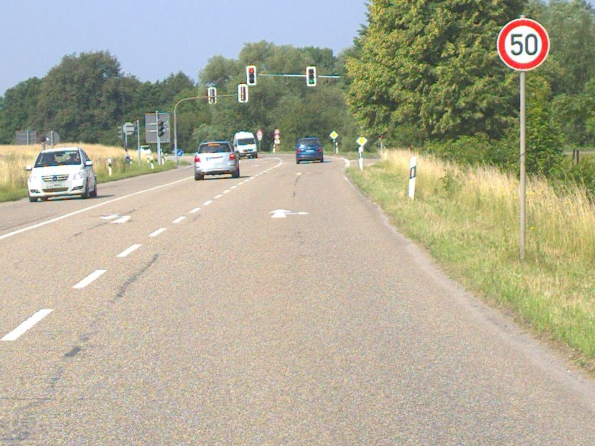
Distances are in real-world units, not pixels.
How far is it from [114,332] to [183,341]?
990mm

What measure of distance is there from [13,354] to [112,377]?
169 cm

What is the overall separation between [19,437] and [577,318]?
6865mm

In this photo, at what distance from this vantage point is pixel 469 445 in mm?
10913

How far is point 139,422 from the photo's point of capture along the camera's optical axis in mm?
11560

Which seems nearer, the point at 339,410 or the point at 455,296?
the point at 339,410

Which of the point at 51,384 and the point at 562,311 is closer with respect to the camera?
the point at 51,384

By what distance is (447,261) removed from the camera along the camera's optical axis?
86.7ft

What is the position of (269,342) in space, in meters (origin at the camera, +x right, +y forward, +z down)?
(-0.21, 16.04, 0.89)

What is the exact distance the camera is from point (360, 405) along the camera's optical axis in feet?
40.4

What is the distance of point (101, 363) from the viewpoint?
1462 centimetres

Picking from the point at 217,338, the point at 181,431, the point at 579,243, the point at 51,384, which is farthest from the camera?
the point at 579,243

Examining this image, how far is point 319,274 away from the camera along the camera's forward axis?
79.6ft

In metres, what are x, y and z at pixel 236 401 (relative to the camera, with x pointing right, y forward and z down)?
(-0.36, 12.51, 1.04)

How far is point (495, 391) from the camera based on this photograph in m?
13.1

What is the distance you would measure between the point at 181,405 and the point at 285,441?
1.54 metres

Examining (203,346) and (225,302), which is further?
(225,302)

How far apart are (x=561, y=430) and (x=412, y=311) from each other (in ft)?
25.7

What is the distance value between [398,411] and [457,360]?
3074 mm

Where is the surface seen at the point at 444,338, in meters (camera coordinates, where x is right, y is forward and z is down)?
(1.14, 16.56, 0.89)

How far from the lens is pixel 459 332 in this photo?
673 inches

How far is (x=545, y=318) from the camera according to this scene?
1751 centimetres

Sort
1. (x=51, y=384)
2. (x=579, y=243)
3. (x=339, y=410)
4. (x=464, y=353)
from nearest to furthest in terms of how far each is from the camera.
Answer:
(x=339, y=410)
(x=51, y=384)
(x=464, y=353)
(x=579, y=243)
